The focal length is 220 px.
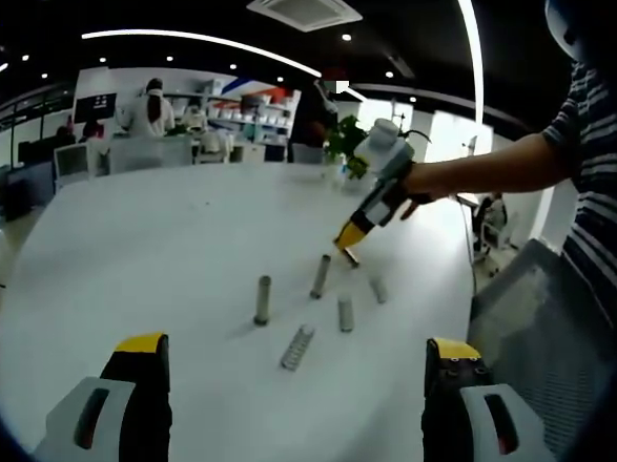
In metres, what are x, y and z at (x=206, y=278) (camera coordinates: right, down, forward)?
(-0.132, 0.062, 0.263)

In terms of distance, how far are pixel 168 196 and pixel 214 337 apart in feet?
1.58

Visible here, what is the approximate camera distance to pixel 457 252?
509mm

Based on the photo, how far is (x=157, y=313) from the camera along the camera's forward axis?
18.7 centimetres

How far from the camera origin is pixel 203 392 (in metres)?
0.13

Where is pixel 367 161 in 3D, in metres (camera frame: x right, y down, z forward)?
(0.083, -0.098, 0.295)

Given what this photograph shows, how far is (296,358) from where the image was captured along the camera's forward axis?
7.15 inches

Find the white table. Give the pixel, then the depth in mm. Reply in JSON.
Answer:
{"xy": [159, 228], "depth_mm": 352}

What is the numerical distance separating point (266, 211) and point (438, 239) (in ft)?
1.61

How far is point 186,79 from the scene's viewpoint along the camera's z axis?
3.29 meters

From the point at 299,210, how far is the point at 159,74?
484.4 cm

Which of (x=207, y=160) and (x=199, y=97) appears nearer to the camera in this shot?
(x=207, y=160)

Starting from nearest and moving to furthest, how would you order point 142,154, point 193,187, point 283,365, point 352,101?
point 283,365 → point 193,187 → point 142,154 → point 352,101

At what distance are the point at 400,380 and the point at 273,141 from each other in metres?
4.61

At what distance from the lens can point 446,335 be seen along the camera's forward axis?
23.0 centimetres

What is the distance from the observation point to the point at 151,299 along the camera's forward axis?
0.661 feet

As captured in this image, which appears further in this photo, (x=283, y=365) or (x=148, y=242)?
(x=148, y=242)

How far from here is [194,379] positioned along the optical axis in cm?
13.7
